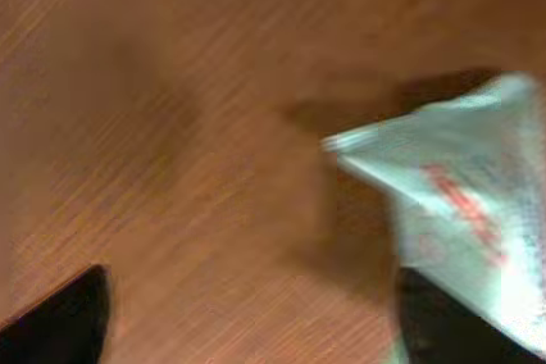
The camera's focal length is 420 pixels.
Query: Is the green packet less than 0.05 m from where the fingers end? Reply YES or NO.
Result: NO
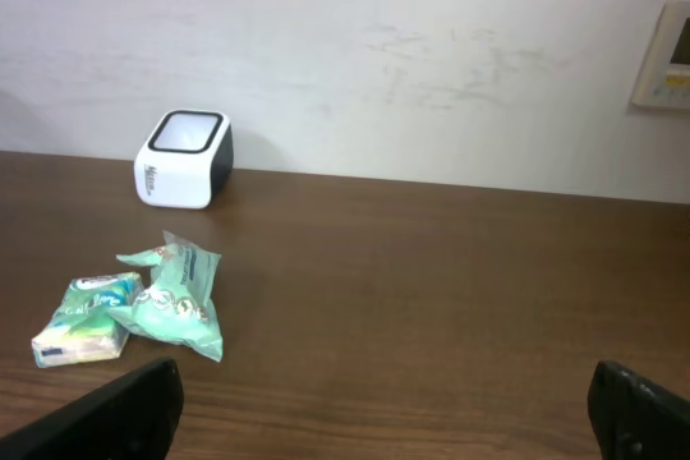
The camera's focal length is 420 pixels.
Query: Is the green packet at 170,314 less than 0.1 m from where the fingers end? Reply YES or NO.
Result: NO
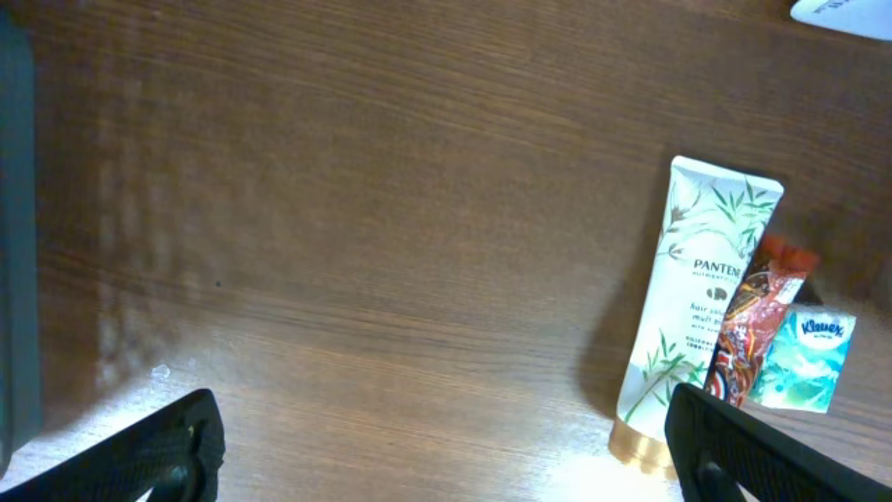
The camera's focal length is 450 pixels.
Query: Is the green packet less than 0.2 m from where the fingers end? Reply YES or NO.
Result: NO
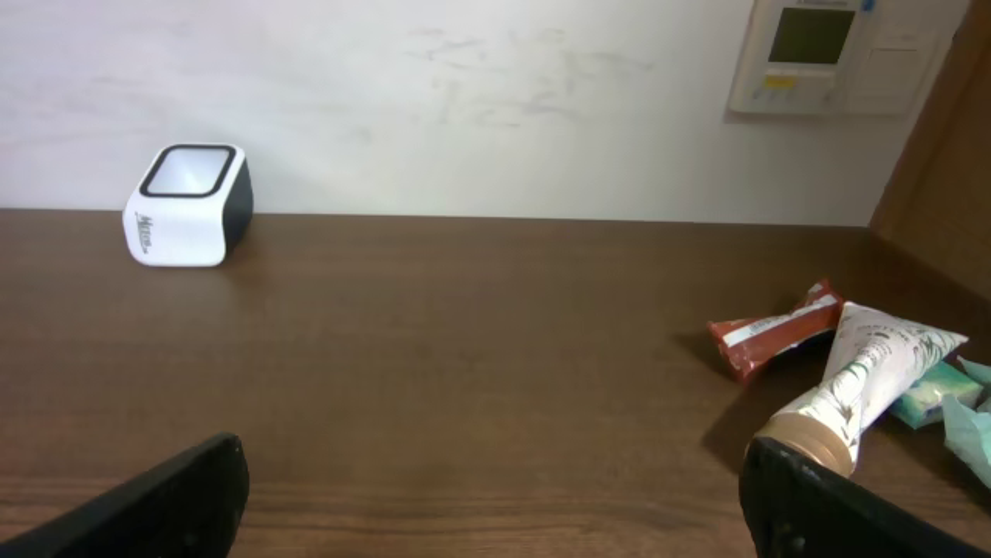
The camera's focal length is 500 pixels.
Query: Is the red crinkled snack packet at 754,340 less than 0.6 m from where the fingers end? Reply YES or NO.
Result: YES
